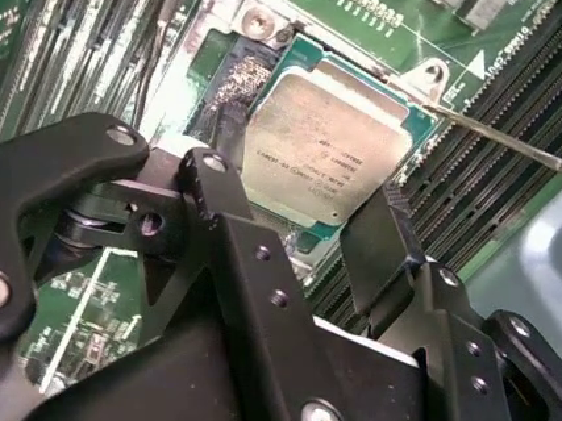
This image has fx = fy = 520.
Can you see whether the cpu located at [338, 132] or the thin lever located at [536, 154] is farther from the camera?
The cpu
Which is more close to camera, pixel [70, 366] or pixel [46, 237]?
Pixel [46, 237]
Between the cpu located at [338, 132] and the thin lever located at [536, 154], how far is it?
51 mm
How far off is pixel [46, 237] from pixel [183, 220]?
27 mm
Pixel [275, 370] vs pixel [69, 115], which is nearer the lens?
Pixel [275, 370]
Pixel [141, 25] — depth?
138 mm
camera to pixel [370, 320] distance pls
132 mm
